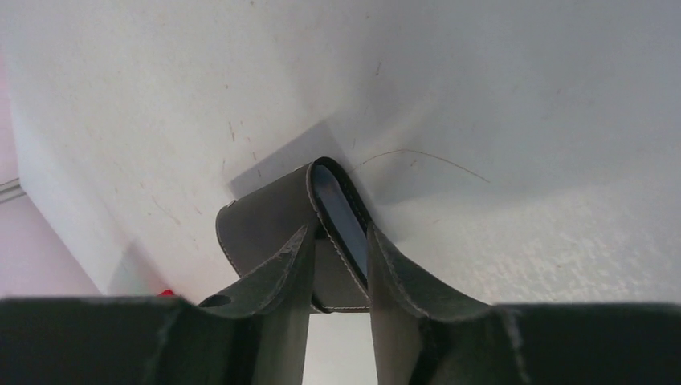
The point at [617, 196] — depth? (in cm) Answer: Roughly 10 centimetres.
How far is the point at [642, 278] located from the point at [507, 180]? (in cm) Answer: My estimate is 5 centimetres.
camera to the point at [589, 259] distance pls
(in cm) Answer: I'd say 12 centimetres.
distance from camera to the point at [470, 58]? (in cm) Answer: The point at [470, 58] sits about 11 centimetres away.
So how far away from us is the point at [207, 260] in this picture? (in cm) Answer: It's 31 centimetres away.
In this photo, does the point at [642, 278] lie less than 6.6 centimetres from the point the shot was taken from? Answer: no
